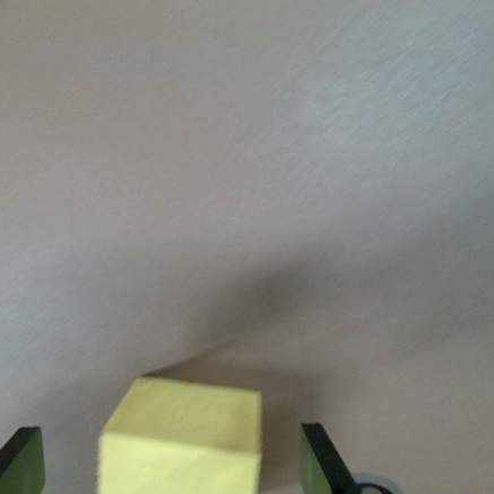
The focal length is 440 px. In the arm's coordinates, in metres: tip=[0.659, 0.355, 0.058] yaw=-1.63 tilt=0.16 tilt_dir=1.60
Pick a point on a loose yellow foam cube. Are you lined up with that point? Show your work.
Loose yellow foam cube: pixel (176, 467)
Going straight down, the gripper lands at: (198, 373)
Gap right in the picture ≈ 0.000 m
Gap up in the picture ≈ -0.017 m
Picture right, in the arm's axes = (cos(yaw), sin(yaw)) = (cos(-1.63), sin(-1.63)) = (-0.059, -0.998)
Picture up, in the arm's axes = (-sin(yaw), cos(yaw)) = (0.998, -0.059)
Move = gap right × picture right + gap up × picture up = 0.000 × (-0.059, -0.998) + (-0.017) × (0.998, -0.059) = (-0.017, 0.001) m
Goal = tip + move = (0.659, 0.355) + (-0.017, 0.001) = (0.642, 0.356) m
Length of the move = √((-0.017)² + 0.001²) = 0.017 m
Lined up (within 0.02 m)? 0.017 < 0.02, so yes
